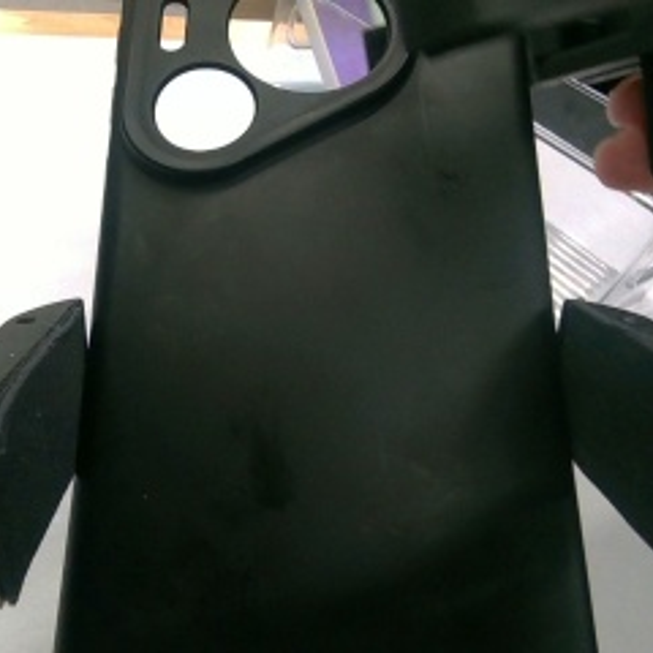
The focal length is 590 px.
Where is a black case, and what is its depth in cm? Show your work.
Position in the image: (325, 491)
Endpoints: (92, 324), (550, 327)
Span in the image = sqrt((550 - 92)^2 + (327 - 324)^2) = 458 px
Real span ≈ 7.1 cm
Depth = focal length * real span / span in the image = 590 * 7.1 / 458 = 9.1 cm
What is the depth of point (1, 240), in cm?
23.2
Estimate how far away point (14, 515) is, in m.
0.071
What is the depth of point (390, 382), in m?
0.088
